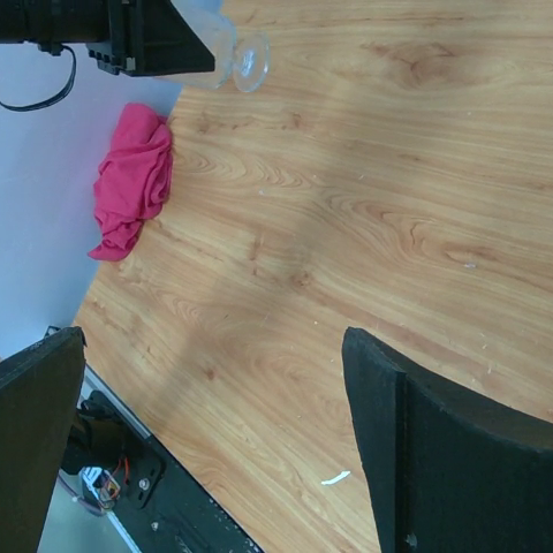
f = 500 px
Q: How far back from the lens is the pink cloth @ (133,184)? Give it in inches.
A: 31.6
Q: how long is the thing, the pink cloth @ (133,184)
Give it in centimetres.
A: 25.8
